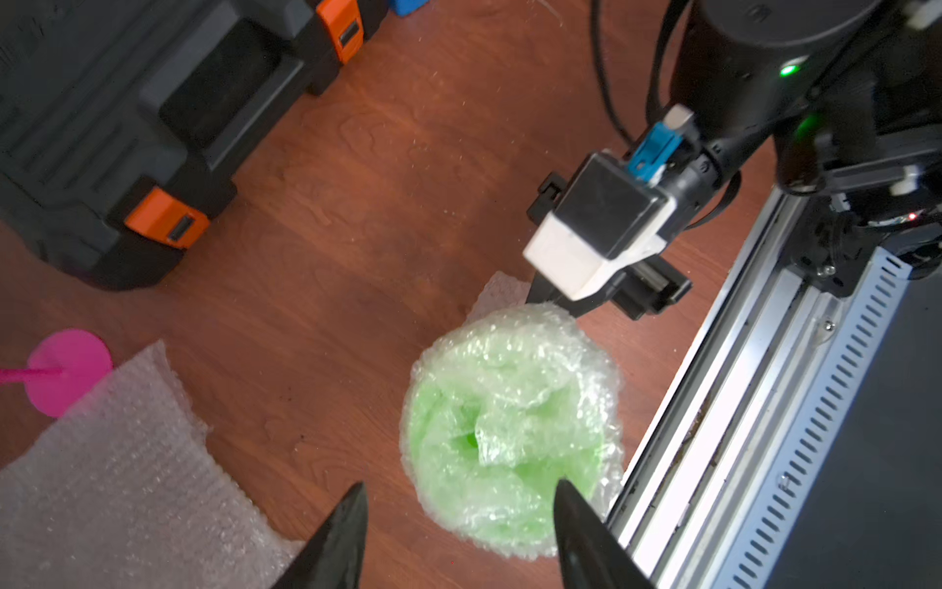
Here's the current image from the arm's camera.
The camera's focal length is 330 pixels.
(1) What is the lateral distance, with direction, from the gripper tips to the bubble wrap near (511, 399) in mm? Use a full sentence.
Solution: Taken left-right from the claw, the bubble wrap near (511, 399) is located 20 mm to the right.
(2) I need the approach-axis distance from the fingertips to the bubble wrap near (511, 399). Answer in mm. Use a full sentence.
Solution: The approach-axis offset between the TCP and the bubble wrap near (511, 399) is 46 mm.
